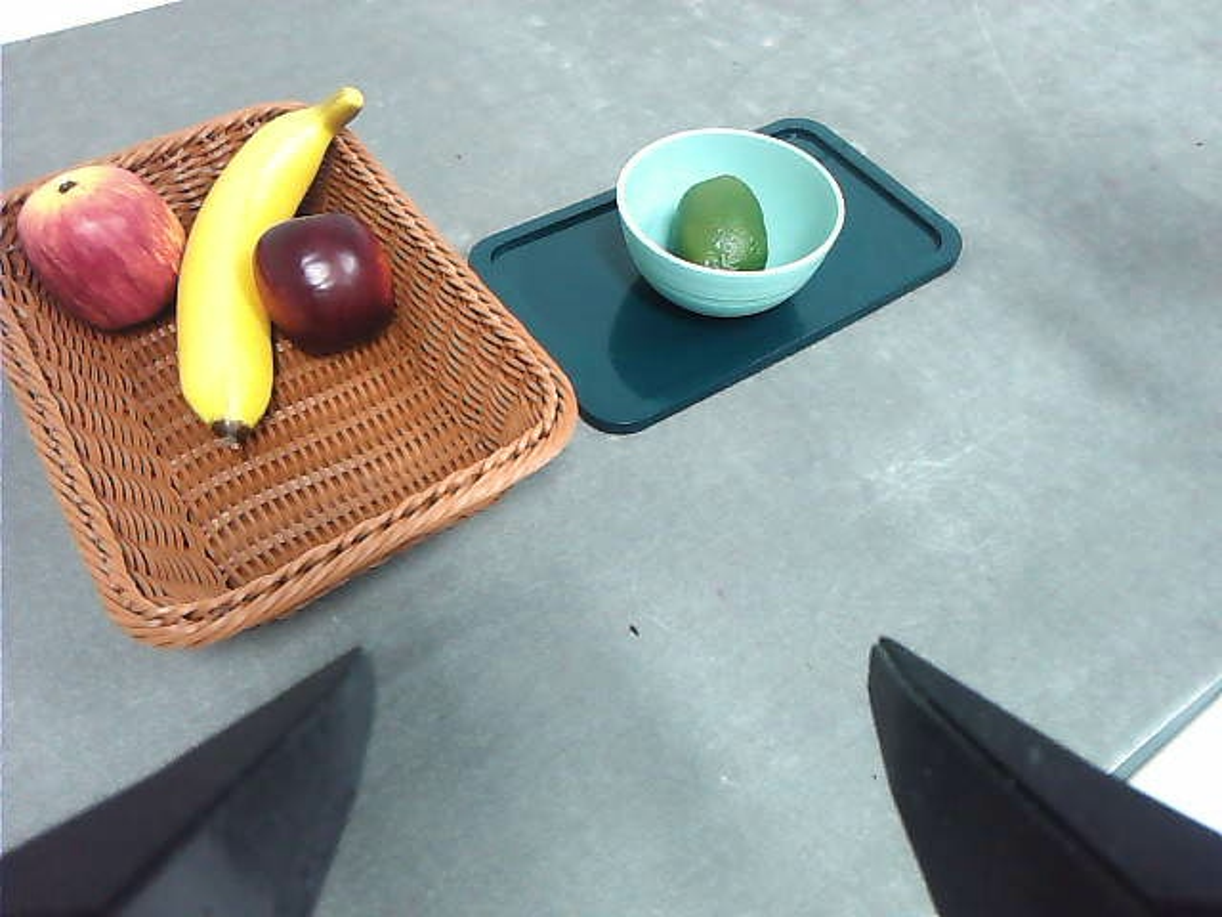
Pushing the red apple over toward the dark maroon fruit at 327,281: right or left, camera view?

right

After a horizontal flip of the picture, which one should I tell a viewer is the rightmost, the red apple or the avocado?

the red apple

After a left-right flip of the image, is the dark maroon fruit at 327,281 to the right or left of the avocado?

right

